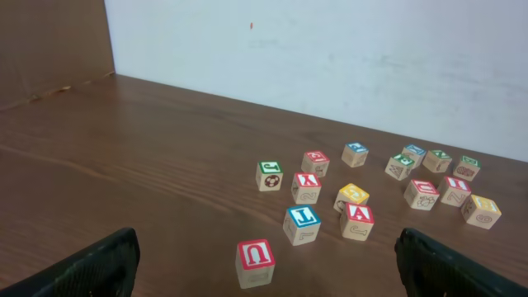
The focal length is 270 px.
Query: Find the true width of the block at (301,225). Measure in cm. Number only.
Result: 4.5
